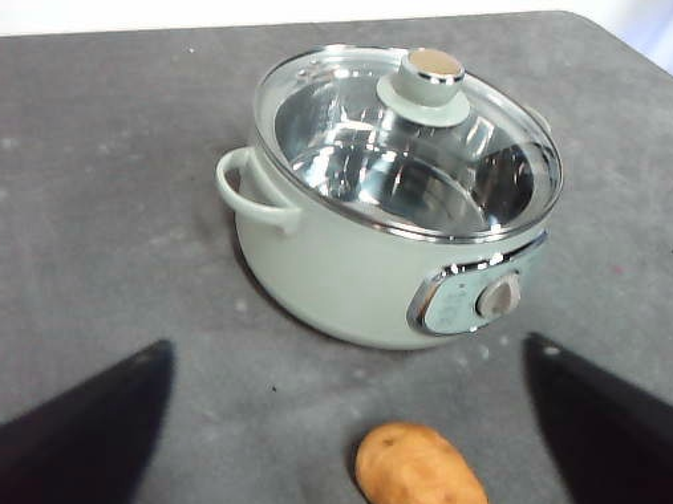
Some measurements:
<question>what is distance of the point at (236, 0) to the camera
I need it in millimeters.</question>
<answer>785 mm</answer>
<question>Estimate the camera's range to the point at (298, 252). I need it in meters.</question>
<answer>0.41 m</answer>
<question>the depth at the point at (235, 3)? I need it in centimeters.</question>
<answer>79 cm</answer>
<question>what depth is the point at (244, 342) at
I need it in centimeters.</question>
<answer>46 cm</answer>
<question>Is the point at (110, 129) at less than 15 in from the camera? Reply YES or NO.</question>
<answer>NO</answer>
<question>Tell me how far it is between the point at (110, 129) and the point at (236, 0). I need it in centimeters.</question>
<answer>29 cm</answer>
